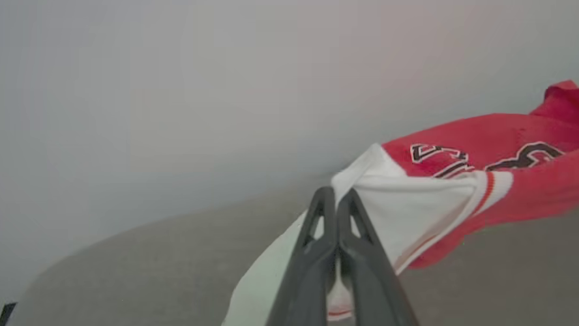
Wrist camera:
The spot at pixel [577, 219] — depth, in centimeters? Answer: 25.0
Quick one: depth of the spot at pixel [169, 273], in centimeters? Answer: 29.8
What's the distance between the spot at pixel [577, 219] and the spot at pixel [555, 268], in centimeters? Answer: 6.1
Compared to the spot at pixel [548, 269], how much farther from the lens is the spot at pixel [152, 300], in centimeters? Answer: 5.7
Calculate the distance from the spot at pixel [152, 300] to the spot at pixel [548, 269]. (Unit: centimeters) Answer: 32.8
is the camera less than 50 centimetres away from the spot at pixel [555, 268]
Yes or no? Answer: yes
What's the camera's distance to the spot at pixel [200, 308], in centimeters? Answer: 27.3
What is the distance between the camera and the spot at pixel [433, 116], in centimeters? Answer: 47.6
